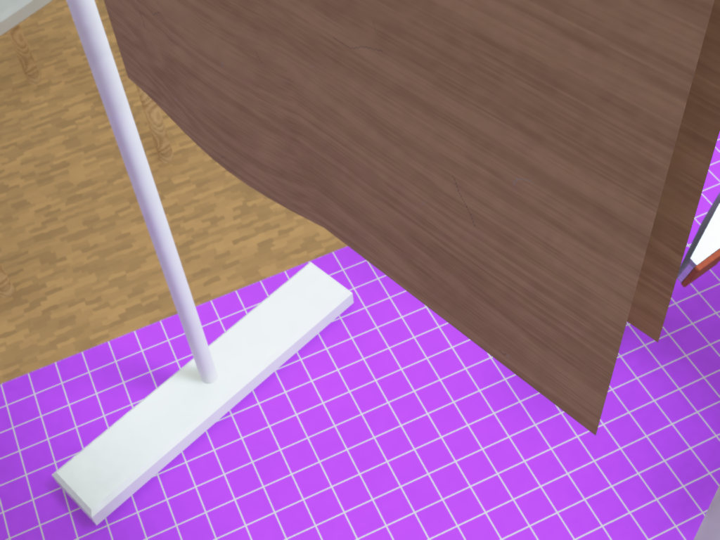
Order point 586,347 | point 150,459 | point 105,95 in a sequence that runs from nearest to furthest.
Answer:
point 586,347 < point 105,95 < point 150,459

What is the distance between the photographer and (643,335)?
0.483 m

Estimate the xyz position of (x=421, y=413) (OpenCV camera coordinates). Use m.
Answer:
(0.028, 0.066, 0.465)

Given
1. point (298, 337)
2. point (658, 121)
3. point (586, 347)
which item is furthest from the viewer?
point (298, 337)

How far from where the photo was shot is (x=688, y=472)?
43.8 cm

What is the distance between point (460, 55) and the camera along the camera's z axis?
0.173 metres

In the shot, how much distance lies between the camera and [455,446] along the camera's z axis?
453mm

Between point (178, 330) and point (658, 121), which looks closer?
point (658, 121)

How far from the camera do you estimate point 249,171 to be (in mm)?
260

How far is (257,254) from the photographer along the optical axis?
170.9 cm

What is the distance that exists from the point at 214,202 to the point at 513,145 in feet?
5.385

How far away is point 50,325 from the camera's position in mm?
1646

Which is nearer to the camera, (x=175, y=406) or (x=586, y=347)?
(x=586, y=347)

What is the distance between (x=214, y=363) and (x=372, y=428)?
0.078 metres

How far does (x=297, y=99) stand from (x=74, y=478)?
0.276 m

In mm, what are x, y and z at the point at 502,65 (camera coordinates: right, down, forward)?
(24, -34, 167)

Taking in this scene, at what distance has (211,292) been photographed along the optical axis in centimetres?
166.5

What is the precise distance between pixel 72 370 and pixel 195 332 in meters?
0.092

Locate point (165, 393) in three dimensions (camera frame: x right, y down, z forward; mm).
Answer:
(-90, 57, 466)

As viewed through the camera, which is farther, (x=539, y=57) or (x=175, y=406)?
(x=175, y=406)

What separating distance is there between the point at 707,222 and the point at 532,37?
23.9cm

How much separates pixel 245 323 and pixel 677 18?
37.0cm

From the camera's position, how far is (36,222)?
1.789m
